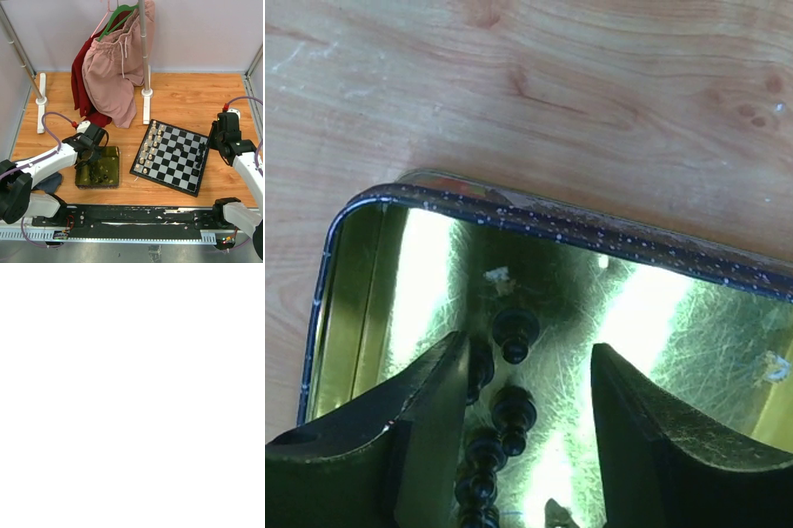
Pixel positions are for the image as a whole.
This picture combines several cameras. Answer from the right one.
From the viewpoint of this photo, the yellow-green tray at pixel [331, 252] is 111 millimetres away.
